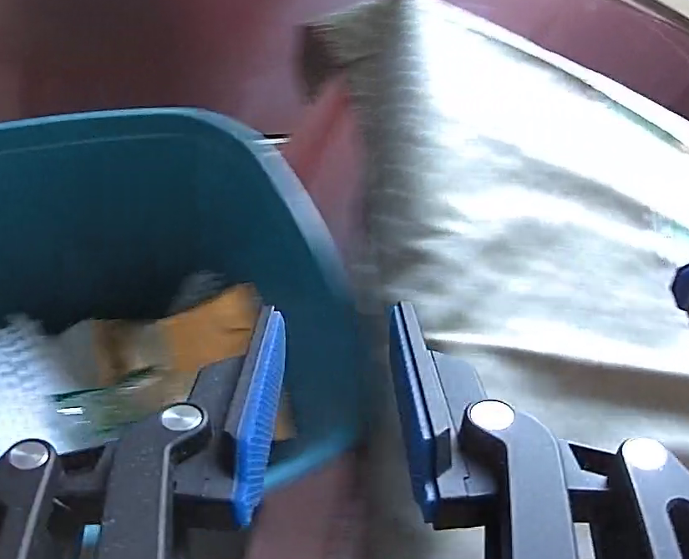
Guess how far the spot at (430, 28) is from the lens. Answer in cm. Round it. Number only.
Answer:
28
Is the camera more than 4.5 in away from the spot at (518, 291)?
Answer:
Yes
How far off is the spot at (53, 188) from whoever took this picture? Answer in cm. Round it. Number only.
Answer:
22
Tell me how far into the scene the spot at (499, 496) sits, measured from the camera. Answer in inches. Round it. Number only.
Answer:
3
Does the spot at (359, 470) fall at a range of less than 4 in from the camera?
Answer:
No
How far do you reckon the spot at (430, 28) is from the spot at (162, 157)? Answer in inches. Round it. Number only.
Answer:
7
